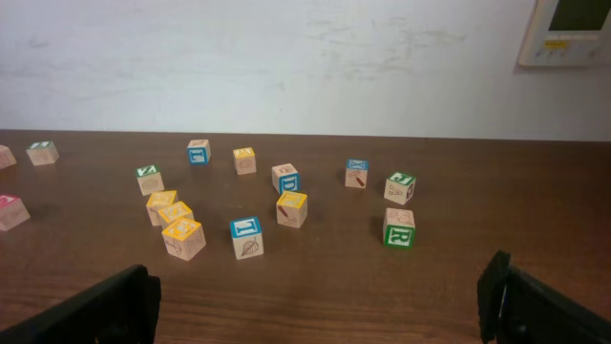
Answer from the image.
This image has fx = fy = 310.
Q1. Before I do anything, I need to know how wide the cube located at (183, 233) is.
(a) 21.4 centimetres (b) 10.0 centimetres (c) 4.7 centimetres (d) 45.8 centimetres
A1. (c) 4.7 centimetres

